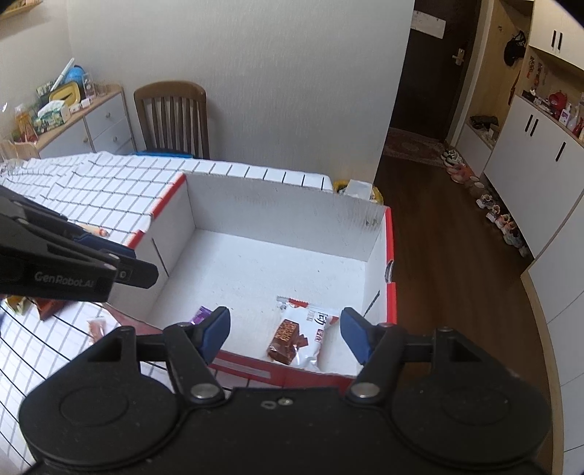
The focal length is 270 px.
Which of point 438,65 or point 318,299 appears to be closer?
point 318,299

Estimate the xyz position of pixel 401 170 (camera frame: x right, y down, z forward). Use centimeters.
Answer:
(95.4, -65.6, 205.3)

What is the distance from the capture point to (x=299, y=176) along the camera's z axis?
536 mm

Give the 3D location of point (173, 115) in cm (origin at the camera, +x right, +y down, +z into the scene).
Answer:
(-54.4, -64.2, 111.2)

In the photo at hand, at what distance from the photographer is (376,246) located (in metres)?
0.346

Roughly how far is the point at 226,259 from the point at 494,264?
5.885ft

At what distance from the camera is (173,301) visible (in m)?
0.336

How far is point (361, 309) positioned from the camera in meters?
0.346

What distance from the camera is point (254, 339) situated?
311mm

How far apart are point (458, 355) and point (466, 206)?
87.96 inches

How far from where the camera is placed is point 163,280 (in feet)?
1.135

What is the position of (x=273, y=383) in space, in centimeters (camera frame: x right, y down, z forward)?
(-1.4, 13.9, 25.8)

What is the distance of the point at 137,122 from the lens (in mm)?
1171

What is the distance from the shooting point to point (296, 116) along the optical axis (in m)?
1.106

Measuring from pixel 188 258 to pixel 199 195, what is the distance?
9.3 cm

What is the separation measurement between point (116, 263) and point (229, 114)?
46.43 inches

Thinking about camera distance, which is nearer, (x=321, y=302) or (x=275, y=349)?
(x=275, y=349)

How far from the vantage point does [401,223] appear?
161.6 centimetres

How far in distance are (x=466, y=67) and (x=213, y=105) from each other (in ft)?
8.313

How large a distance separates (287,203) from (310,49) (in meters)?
0.905

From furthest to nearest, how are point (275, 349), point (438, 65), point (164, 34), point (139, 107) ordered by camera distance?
1. point (438, 65)
2. point (139, 107)
3. point (164, 34)
4. point (275, 349)

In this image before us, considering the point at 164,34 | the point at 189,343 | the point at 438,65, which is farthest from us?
the point at 438,65

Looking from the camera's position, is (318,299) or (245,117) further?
(245,117)
